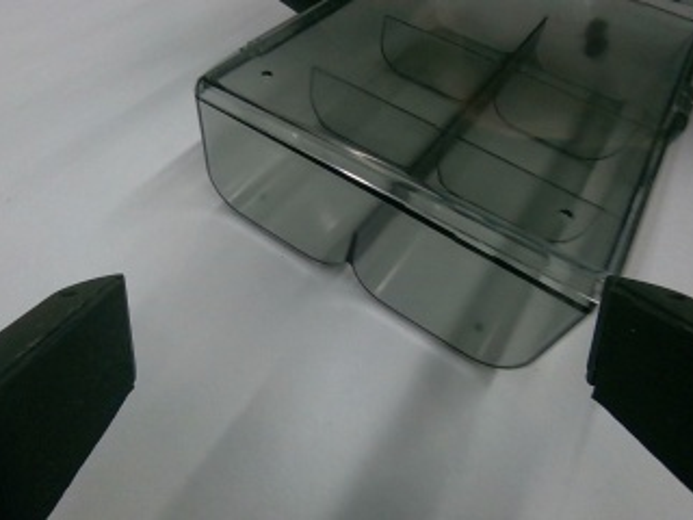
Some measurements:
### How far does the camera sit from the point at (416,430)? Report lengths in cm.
13.5cm.

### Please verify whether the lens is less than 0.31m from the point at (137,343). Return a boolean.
True

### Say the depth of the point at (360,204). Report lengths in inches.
5.0in.

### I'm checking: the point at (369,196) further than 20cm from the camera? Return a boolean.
False

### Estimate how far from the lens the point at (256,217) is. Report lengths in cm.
16.3cm.

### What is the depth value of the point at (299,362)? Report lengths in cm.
14.2cm.

